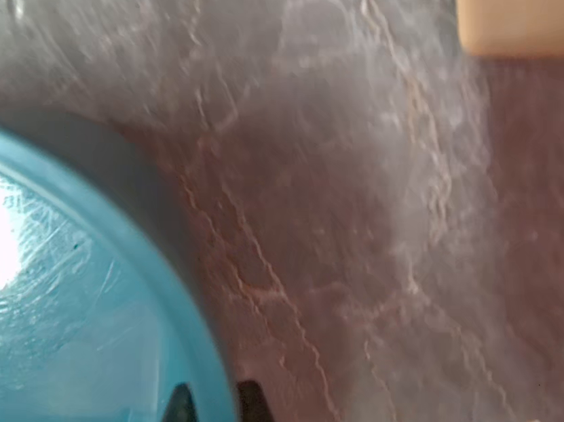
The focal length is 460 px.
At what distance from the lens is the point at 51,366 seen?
13.9 cm

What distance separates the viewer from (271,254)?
152 millimetres

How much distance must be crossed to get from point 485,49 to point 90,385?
0.489ft

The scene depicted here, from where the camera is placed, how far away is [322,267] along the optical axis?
0.157 metres

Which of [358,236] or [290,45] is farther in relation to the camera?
[358,236]

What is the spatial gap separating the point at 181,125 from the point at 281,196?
0.124 feet

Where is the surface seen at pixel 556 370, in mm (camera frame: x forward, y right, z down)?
(186, 95, 51)

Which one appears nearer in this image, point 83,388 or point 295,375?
point 83,388

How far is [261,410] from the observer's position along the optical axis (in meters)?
0.089

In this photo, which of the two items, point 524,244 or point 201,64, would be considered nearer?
point 201,64

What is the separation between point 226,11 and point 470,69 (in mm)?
78

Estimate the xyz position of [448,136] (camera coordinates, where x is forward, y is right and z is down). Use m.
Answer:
(0.153, 0.051, -0.023)

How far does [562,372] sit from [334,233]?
99mm

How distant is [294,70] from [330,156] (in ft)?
0.091

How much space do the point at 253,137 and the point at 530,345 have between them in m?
0.121

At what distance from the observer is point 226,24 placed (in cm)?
12.8

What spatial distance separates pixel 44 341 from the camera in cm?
13.6

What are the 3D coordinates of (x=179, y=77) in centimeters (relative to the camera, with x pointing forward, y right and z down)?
(13.0, -3.1, -3.7)

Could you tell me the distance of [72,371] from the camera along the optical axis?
0.462ft

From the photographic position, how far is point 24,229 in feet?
0.413

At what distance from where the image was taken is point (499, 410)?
18.7 centimetres
